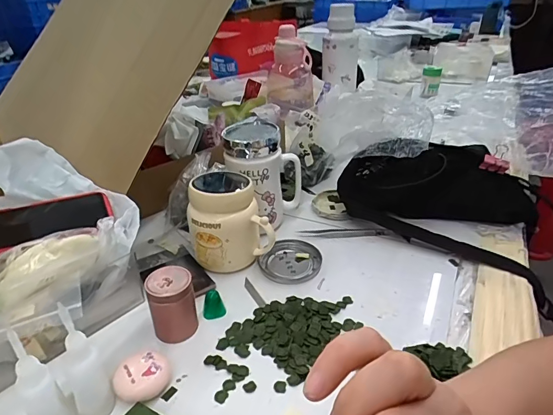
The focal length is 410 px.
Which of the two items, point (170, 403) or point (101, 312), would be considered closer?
point (170, 403)

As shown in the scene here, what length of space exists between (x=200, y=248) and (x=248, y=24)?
2.832 feet

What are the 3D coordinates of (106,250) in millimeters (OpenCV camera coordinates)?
(-169, 43, 403)

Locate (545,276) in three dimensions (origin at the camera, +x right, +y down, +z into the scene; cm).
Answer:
(112.8, 29.0, 169.6)

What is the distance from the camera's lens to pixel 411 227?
544 mm

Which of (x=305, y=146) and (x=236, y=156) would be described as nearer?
(x=236, y=156)

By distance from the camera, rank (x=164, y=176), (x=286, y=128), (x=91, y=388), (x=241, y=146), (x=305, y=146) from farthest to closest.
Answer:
(x=286, y=128), (x=305, y=146), (x=164, y=176), (x=241, y=146), (x=91, y=388)

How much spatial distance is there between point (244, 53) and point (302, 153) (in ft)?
1.77

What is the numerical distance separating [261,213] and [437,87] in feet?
2.80

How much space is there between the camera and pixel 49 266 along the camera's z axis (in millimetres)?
362

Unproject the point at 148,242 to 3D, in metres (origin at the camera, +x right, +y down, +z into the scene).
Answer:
(-0.178, 0.048, 0.564)

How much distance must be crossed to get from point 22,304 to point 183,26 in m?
0.38

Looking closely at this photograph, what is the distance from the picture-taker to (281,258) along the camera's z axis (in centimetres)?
52.9

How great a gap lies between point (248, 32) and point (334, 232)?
81.7 cm

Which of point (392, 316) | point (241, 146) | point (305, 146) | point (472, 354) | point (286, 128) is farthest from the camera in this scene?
point (286, 128)

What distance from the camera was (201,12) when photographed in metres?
0.51

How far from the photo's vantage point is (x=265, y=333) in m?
0.41

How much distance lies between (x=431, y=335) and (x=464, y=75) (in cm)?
118.8

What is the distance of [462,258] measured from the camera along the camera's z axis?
1.689 feet

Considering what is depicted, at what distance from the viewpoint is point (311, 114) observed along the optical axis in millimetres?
708

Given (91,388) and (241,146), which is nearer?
(91,388)

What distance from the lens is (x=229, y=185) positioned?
0.54 metres

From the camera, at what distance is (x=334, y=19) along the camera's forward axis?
1.10 meters
